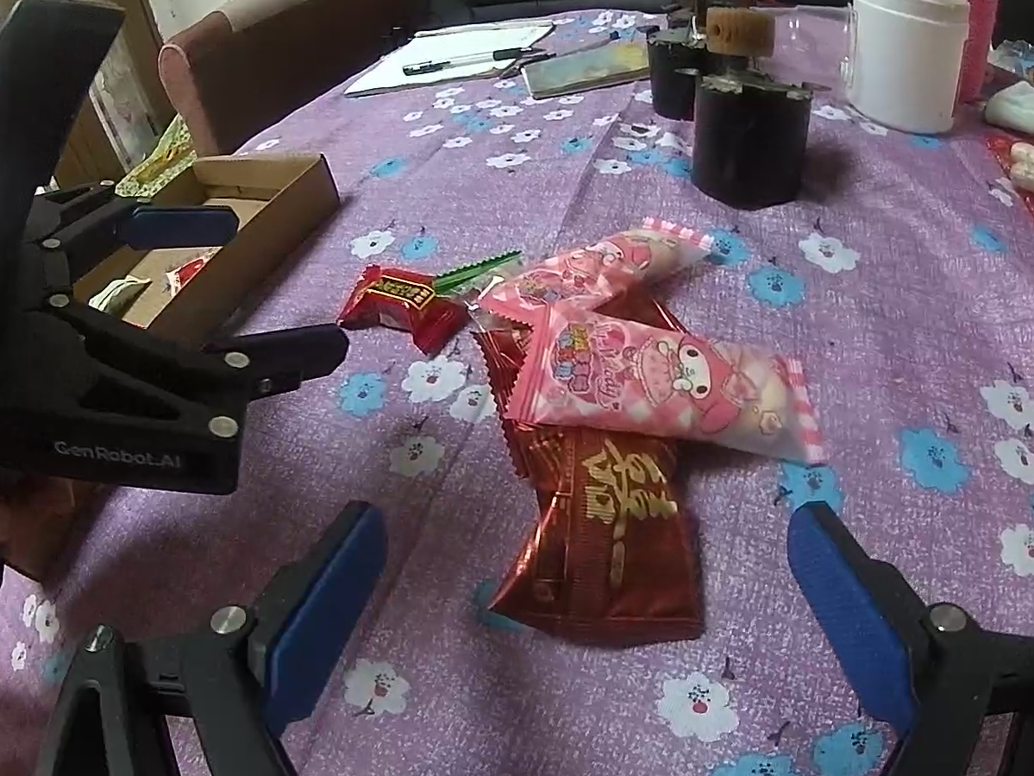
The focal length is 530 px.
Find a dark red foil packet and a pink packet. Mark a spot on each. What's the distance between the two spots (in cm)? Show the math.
Dark red foil packet: at (608, 568), depth ≈ 12.4 cm
Pink packet: at (593, 369), depth ≈ 14.3 cm
Difference in the image plane ≈ 4.9 cm
Depth difference = 14.3 - 12.4 = 1.9 cm
Straight-line distance = sqrt(difference in the image plane^2 + depth difference^2) = sqrt(4.9^2 + 1.9^2) = 5.3 cm
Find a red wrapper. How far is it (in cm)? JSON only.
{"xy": [397, 299], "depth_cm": 20.3}
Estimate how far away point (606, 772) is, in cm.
10.2
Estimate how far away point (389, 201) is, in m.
0.290
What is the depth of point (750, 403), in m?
0.149
